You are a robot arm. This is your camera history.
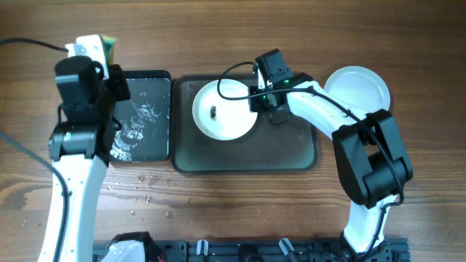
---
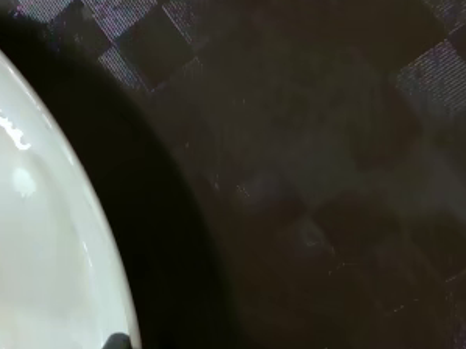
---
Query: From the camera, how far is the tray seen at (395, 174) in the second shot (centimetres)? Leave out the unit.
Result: 10.1
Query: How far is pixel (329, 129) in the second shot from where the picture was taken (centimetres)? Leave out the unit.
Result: 10.1
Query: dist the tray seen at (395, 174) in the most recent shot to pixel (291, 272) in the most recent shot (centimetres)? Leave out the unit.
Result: 2.7
